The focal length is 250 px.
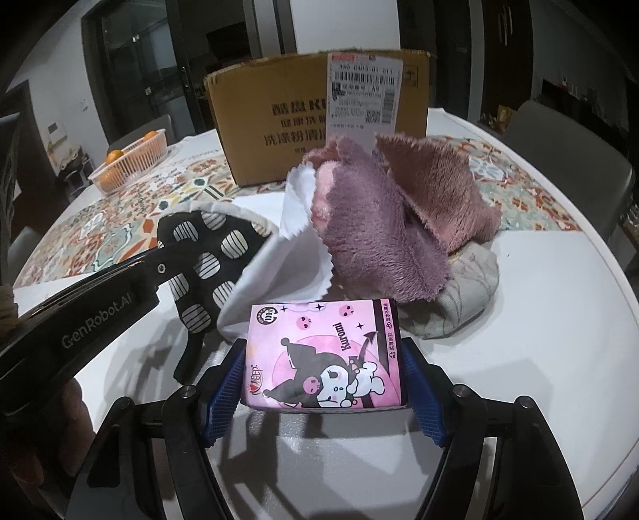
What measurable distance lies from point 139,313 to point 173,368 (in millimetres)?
59

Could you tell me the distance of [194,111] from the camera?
4.027 ft

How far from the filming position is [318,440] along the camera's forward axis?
4.17 inches

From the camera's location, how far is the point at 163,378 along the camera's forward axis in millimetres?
132

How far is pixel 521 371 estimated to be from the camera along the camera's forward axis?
0.359 feet

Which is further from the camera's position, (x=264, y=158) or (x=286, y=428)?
(x=264, y=158)

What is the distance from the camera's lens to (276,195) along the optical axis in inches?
9.80

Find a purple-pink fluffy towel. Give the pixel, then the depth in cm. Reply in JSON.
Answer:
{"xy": [391, 231], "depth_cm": 11.5}

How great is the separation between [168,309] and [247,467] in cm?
13.4

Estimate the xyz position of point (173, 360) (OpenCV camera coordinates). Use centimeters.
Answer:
(-10.4, 5.9, 14.1)

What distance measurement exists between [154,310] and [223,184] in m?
0.20

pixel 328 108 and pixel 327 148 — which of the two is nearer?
pixel 327 148

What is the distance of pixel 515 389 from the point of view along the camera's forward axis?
10.3 cm

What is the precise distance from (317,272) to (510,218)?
227 millimetres

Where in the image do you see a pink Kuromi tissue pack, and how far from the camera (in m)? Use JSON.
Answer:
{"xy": [323, 359], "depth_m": 0.096}

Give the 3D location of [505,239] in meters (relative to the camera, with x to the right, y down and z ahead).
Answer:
(0.170, -0.033, 0.183)

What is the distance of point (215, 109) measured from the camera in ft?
0.66

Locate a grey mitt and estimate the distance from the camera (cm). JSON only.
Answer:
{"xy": [467, 296], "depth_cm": 12.2}

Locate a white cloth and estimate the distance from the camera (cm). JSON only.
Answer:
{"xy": [279, 273], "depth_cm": 11.8}

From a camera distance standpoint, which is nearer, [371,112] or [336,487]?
[336,487]

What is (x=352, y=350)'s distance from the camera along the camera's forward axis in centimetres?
9.7
